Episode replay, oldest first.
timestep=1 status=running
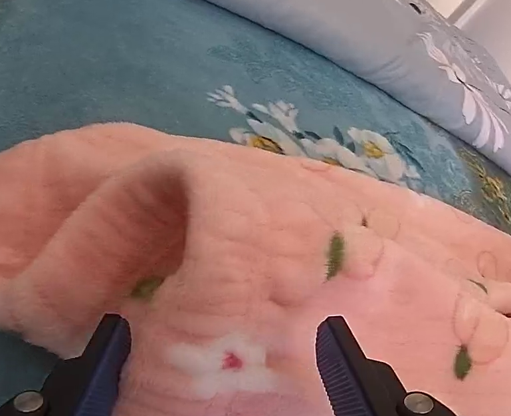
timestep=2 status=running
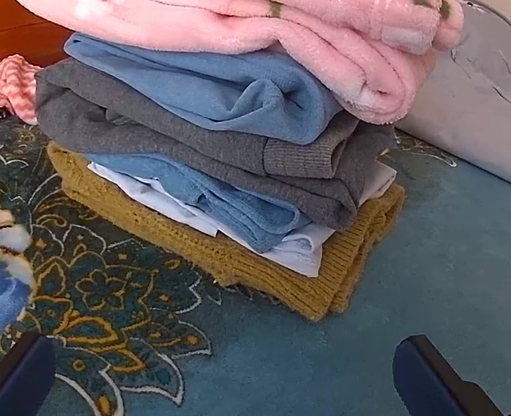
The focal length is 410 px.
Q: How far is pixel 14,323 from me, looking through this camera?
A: 22.6 cm
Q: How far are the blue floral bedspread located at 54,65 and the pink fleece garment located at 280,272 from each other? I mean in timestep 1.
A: 20.5 cm
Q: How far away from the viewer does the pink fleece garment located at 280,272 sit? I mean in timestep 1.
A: 12.4 cm
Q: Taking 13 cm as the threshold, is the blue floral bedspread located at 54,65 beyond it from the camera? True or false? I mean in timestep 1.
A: true
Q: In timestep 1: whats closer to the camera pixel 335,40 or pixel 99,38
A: pixel 99,38
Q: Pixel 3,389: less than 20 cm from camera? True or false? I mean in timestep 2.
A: true
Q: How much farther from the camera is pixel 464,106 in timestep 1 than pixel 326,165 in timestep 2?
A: 30.2 cm
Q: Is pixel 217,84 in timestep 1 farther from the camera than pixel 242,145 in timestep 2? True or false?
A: true
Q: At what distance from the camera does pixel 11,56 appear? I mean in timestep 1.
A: 21.3 cm
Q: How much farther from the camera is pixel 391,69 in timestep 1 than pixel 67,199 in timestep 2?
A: 10.6 cm
